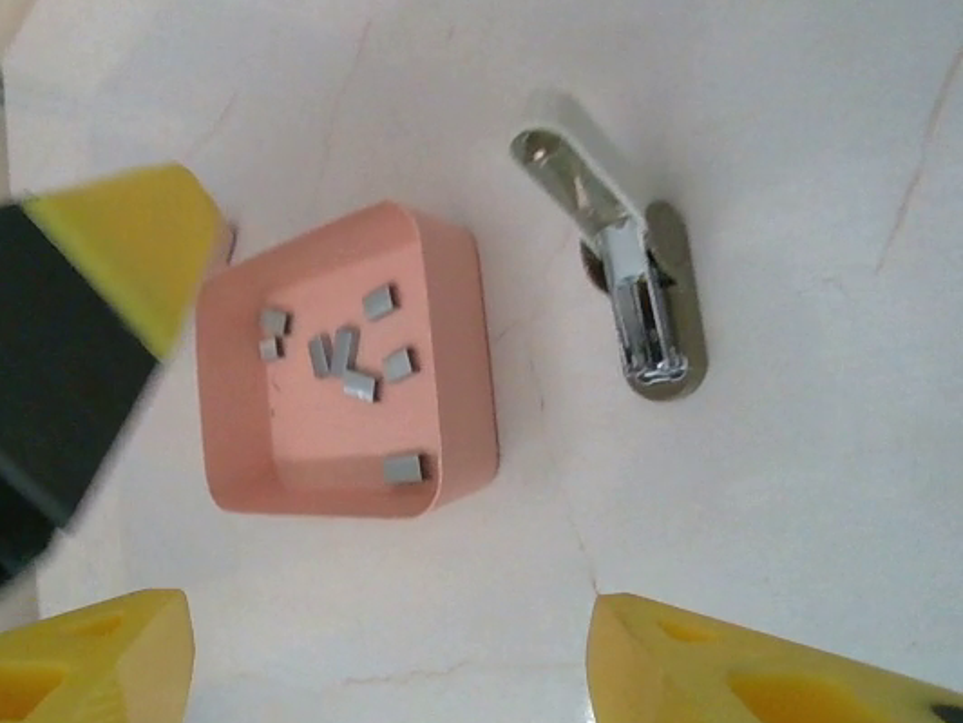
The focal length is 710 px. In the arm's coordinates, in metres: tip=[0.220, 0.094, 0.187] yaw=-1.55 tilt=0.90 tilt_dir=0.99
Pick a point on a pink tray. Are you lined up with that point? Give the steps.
Pink tray: at (469, 379)
Spot straight below the gripper: (806, 481)
Offset right in the picture ≈ -0.118 m
Offset up in the picture ≈ 0.029 m
Picture right, in the arm's axes = (cos(yaw), sin(yaw)) = (cos(-1.55), sin(-1.55)) = (0.021, -1.000)
Picture up, in the arm's axes = (-sin(yaw), cos(yaw)) = (1.000, 0.021)
Move = offset right · picture right + offset up · picture up = -0.118 · (0.021, -1.000) + 0.029 · (1.000, 0.021) = (0.027, 0.119) m
Goal = tip + move = (0.220, 0.094) + (0.027, 0.119) = (0.247, 0.213) m
Length of the move = √(0.027² + 0.119²) = 0.122 m
Lined up (within 0.02 m)? 0.122 ≥ 0.02, so no
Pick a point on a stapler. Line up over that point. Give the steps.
Stapler: at (629, 289)
Spot straight below the gripper: (806, 481)
Offset right in the picture ≈ -0.048 m
Offset up in the picture ≈ 0.061 m
Picture right, in the arm's axes = (cos(yaw), sin(yaw)) = (cos(-1.55), sin(-1.55)) = (0.021, -1.000)
Picture up, in the arm's axes = (-sin(yaw), cos(yaw)) = (1.000, 0.021)
Move = offset right · picture right + offset up · picture up = -0.048 · (0.021, -1.000) + 0.061 · (1.000, 0.021) = (0.060, 0.049) m
Goal = tip + move = (0.220, 0.094) + (0.060, 0.049) = (0.280, 0.143) m
Length of the move = √(0.060² + 0.049²) = 0.077 m
Lined up before the move (within 0.02 m)? 0.077 ≥ 0.02, so no
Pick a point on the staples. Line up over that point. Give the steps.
Staples: at (348, 361)
Spot straight below the gripper: (806, 481)
Offset right in the picture ≈ -0.209 m
Offset up in the picture ≈ 0.037 m
Picture right, in the arm's axes = (cos(yaw), sin(yaw)) = (cos(-1.55), sin(-1.55)) = (0.021, -1.000)
Picture up, in the arm's axes = (-sin(yaw), cos(yaw)) = (1.000, 0.021)
Move = offset right · picture right + offset up · picture up = -0.209 · (0.021, -1.000) + 0.037 · (1.000, 0.021) = (0.033, 0.210) m
Goal = tip + move = (0.220, 0.094) + (0.033, 0.210) = (0.253, 0.304) m
Length of the move = √(0.033² + 0.210²) = 0.213 m
Lined up before the move (within 0.02 m)? 0.213 ≥ 0.02, so no
